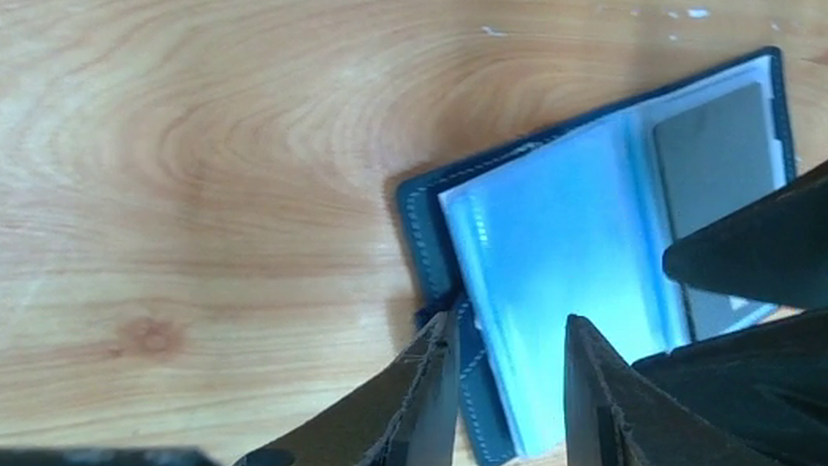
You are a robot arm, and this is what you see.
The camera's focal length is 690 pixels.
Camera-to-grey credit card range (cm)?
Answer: Approximately 24.3 cm
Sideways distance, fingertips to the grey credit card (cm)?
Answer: 7.4 cm right
